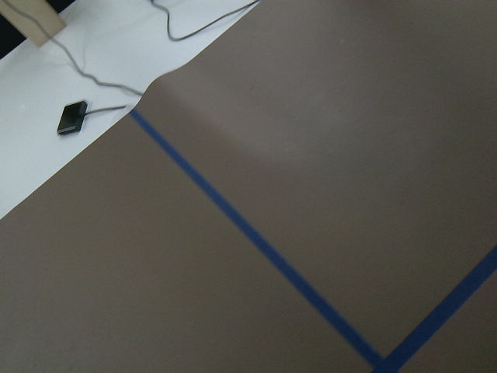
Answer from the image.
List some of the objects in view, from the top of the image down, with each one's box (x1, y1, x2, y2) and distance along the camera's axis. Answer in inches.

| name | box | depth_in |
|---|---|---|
| blue tape | [130, 110, 383, 368] | 9.8 |
| blue tape | [374, 246, 497, 372] | 10.1 |

